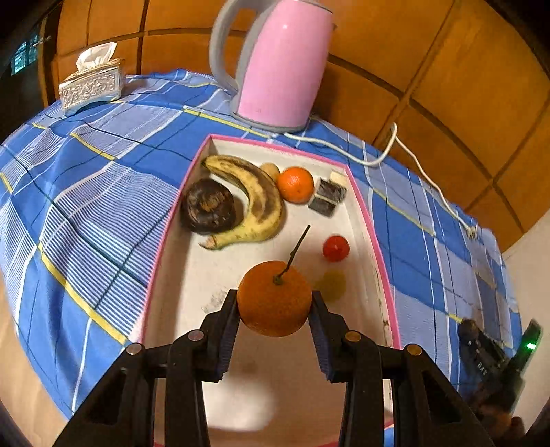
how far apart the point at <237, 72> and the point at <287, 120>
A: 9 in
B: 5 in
B

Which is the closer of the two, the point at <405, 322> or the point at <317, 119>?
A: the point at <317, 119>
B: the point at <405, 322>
B

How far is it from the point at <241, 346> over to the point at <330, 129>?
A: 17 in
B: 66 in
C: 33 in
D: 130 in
A

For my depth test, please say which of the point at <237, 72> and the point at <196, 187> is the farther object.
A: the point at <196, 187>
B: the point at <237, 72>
B

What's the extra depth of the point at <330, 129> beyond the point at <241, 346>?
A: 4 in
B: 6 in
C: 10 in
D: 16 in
C

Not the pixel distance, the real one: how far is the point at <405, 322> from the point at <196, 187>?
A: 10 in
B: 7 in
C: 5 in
A

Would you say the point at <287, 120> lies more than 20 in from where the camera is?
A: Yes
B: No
B

